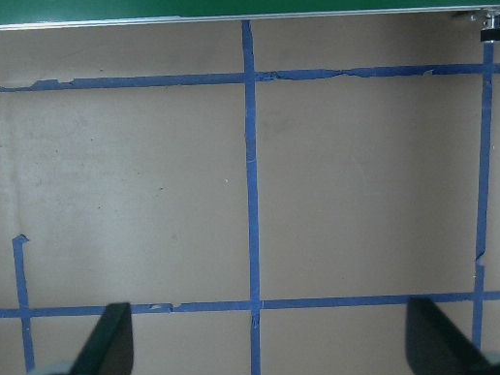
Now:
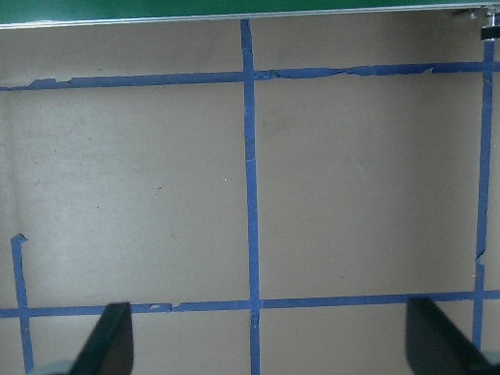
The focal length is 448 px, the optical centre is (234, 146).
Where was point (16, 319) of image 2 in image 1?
[18, 319]
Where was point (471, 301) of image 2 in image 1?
[471, 302]
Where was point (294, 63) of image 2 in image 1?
[294, 64]
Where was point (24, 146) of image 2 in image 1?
[26, 147]
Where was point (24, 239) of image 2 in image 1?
[26, 240]
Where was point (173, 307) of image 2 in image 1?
[174, 308]
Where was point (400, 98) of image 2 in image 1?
[400, 99]
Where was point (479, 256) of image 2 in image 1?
[478, 257]
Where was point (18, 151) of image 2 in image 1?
[20, 152]
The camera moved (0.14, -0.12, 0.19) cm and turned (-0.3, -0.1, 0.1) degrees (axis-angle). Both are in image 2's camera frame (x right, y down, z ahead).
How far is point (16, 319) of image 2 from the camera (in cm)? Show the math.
In image 1: (18, 319)
Lens distortion: small
With the camera's turn undone = (18, 319) rotated by (0.3, 0.1, -0.1) degrees = (20, 317)
Disparity in x = 20 - 16 = 4 px, too small to triangulate
Depth by eye ~ 48.1 cm
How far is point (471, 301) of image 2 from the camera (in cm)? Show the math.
In image 1: (471, 302)
Lens distortion: small
With the camera's turn undone = (471, 302) rotated by (0.3, 0.1, -0.1) degrees = (472, 299)
Disparity in y = 299 - 301 = -2 px, too small to triangulate
Depth by eye ~ 48.1 cm
